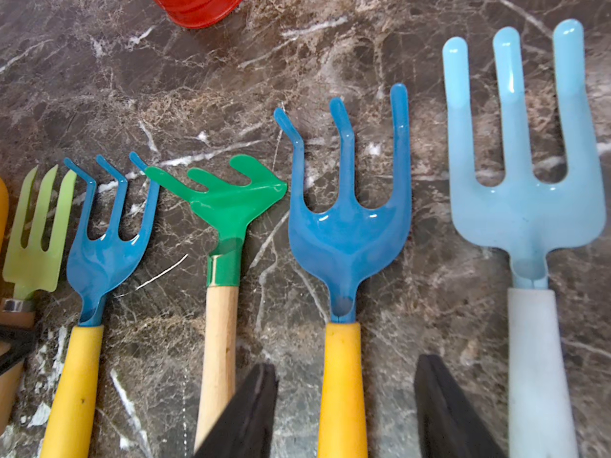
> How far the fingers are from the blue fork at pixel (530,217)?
0.111 metres.
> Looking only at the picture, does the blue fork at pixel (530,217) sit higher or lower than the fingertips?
Higher.
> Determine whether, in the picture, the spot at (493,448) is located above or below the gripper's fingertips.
Below.
